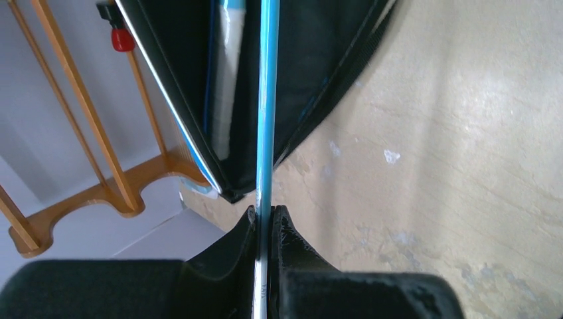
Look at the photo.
(1) What's the distance to the spot at (451, 272) from the camera position? In cm, please.
Solution: Approximately 31.9cm.
(2) Estimate how far from the lens the spot at (479, 252) is. In cm, please.
Solution: Approximately 28.7cm.
(3) Find which of the spot at (274, 229) and the spot at (312, 147) lies farther from the camera.
Solution: The spot at (312, 147).
(4) depth check: the spot at (509, 47) vs the spot at (294, 154), which is farther
Solution: The spot at (294, 154).
(5) what is distance of the spot at (498, 16) to the camera
In cm, please.
Solution: Approximately 19.7cm.
(6) Using depth, how far is the spot at (294, 154) from the spot at (451, 272)? In cm, please.
Solution: Approximately 23.5cm.
